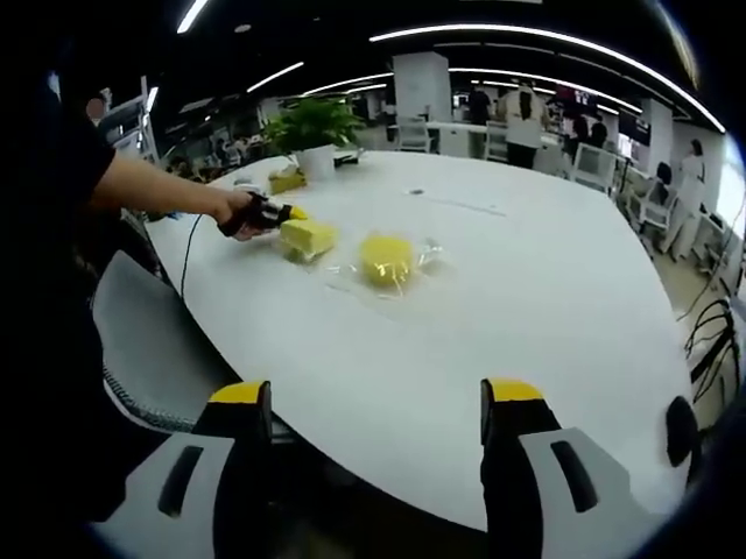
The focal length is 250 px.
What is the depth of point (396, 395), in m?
0.220
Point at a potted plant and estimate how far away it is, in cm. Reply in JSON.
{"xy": [315, 125], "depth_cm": 72.6}
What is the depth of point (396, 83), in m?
4.128
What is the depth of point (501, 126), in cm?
218.8
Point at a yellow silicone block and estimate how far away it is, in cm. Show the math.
Location: (387, 256)
Opposite edges: (361, 260), (412, 260)
Size in the image = 412 - 361 = 51 px
Actual size: about 7.1 cm
Distance from the camera = focal length * actual size / size in the image = 250 * 7.1 / 51 = 34.8 cm
